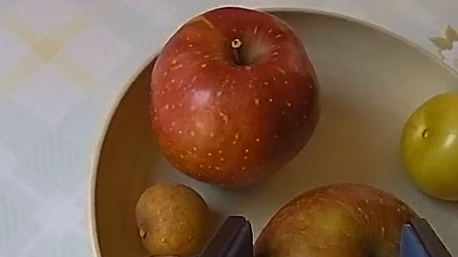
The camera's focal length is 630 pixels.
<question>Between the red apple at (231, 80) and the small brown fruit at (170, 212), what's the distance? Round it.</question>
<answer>Around 2 in.</answer>
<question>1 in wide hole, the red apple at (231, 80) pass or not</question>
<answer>No.</answer>
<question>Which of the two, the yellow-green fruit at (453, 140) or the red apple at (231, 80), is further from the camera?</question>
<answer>The yellow-green fruit.</answer>
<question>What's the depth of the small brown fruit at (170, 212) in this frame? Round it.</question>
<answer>Around 8 in.</answer>
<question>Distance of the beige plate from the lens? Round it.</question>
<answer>Around 12 in.</answer>
